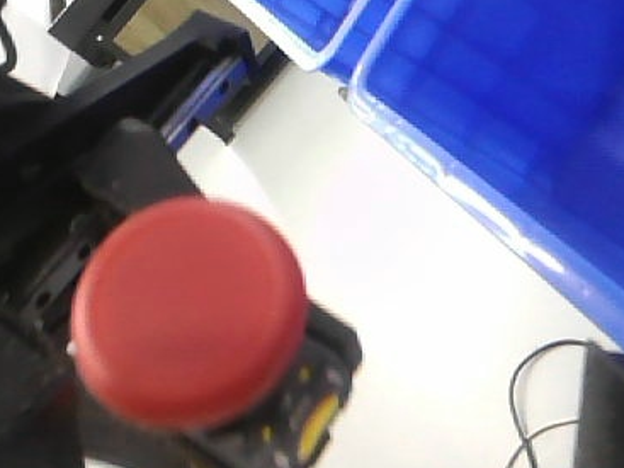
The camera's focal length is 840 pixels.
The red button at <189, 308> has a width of 3.7 centimeters.
